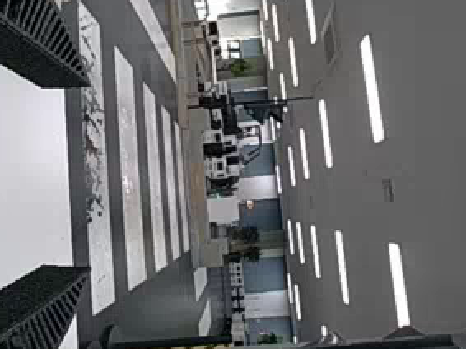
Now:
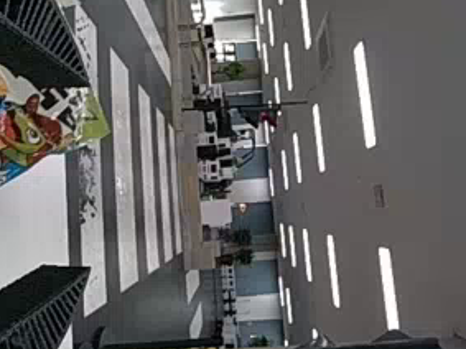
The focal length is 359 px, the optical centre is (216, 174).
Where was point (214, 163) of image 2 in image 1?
[221, 161]
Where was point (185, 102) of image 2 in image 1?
[190, 100]
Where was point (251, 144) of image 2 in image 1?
[257, 140]
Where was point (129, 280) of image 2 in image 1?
[137, 279]
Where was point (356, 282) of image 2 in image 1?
[365, 278]
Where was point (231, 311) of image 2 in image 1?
[239, 308]
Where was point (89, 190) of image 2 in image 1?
[96, 188]
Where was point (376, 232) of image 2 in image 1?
[385, 228]
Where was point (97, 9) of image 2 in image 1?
[101, 8]
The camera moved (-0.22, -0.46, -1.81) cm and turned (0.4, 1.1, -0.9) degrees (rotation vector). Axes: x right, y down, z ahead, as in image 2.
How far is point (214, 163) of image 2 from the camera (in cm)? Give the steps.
In image 1: (221, 161)
Lens distortion: small
Corrected for the turn = (221, 161) rotated by (-0.4, -1.1, 0.9) degrees = (214, 164)
Parallax in y = 164 - 163 = 1 px, too small to triangulate
Depth by eye: about 944.8 cm
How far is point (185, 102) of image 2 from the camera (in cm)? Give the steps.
In image 1: (190, 100)
Lens distortion: small
Corrected for the turn = (190, 100) rotated by (-0.4, -1.1, 0.9) degrees = (184, 102)
Parallax in x = 184 - 185 = -1 px, too small to triangulate
Depth by eye: about 716.7 cm
